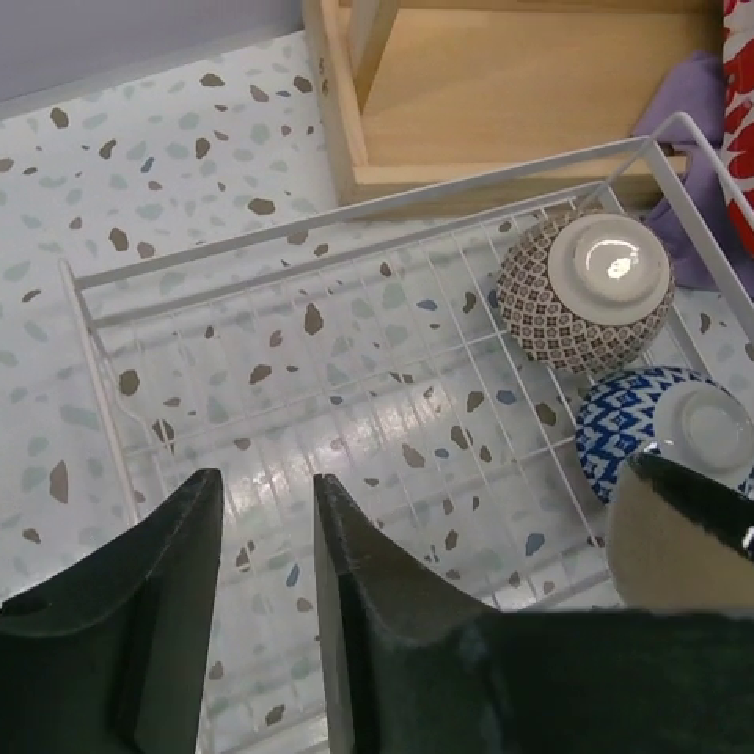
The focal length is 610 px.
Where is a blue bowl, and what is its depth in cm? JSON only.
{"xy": [669, 412], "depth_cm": 36.9}
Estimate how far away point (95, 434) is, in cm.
41.0
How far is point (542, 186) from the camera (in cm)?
47.5
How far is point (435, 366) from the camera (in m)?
0.460
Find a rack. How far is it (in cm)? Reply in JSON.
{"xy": [362, 362], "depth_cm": 45.3}
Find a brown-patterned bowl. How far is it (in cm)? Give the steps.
Location: (585, 283)
Endpoints: (586, 212), (586, 371)
Apparent span = 371 - 212 = 159 px
True span ~ 10.2 cm
Depth = focal length * true span / apparent span = 610 * 10.2 / 159 = 39.1 cm
